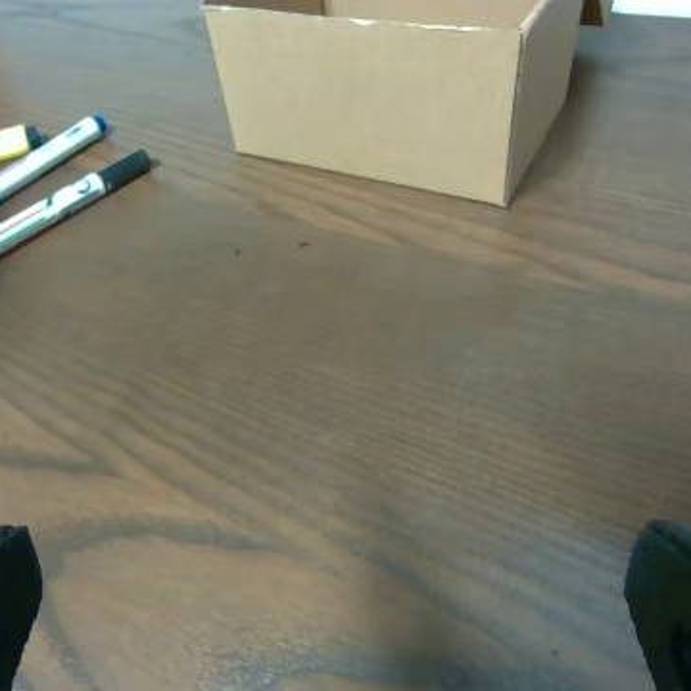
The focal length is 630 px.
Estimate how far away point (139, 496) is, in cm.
25.7
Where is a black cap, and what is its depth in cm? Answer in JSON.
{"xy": [131, 166], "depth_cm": 41.6}
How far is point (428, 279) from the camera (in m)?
0.325
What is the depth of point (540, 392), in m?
0.270
